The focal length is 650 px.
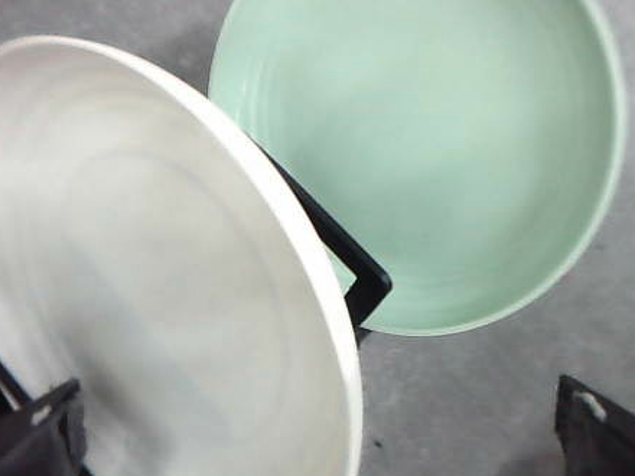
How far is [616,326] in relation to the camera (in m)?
0.399

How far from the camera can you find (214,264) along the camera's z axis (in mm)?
233

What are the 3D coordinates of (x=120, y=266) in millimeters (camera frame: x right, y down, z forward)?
(-79, 11, 263)

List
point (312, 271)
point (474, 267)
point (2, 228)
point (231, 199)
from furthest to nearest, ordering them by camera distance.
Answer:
point (474, 267) → point (2, 228) → point (231, 199) → point (312, 271)

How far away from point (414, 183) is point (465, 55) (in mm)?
66

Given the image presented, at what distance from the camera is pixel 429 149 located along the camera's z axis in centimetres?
32.6

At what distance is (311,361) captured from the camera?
0.694 ft

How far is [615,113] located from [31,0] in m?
0.353

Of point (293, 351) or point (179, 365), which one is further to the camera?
point (179, 365)

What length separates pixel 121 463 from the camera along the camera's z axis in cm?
27.8

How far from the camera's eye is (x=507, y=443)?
0.353m

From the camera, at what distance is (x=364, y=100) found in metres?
0.337

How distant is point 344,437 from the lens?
7.70 inches

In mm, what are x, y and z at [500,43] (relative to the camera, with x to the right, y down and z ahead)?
(82, -87, 295)

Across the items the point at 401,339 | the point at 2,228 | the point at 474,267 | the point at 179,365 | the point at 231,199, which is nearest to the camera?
the point at 231,199

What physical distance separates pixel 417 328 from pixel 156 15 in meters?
0.269

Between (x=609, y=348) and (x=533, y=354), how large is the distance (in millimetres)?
50

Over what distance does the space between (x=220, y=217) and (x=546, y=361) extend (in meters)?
0.242

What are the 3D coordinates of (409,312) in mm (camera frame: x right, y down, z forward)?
(46, 38, 332)

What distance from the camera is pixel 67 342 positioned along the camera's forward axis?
0.954 feet

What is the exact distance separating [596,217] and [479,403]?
13.7 cm

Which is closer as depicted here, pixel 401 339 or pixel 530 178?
pixel 530 178

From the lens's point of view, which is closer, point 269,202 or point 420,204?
point 269,202
